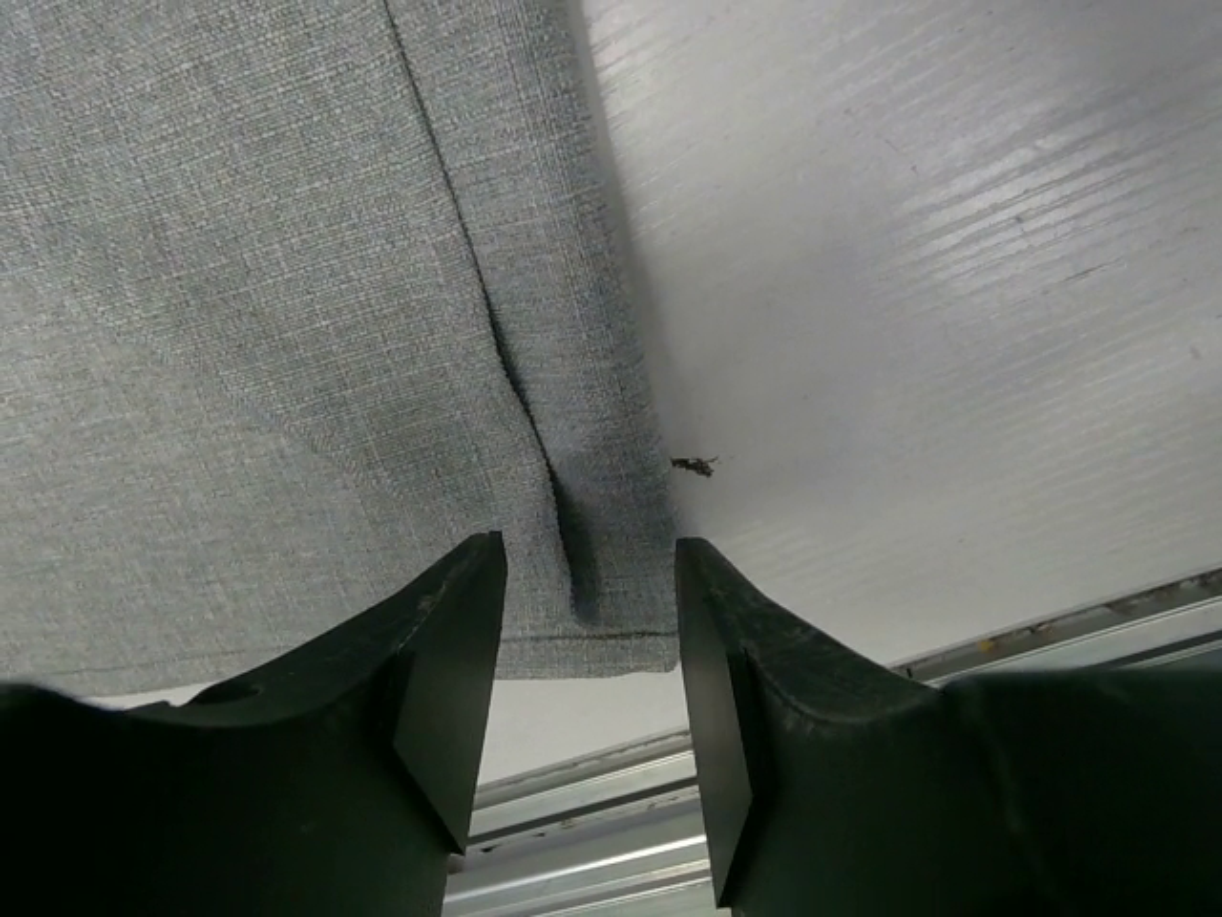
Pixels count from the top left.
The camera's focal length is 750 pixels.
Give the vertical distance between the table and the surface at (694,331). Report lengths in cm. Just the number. 0.0
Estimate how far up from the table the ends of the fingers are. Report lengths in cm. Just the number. 2.6
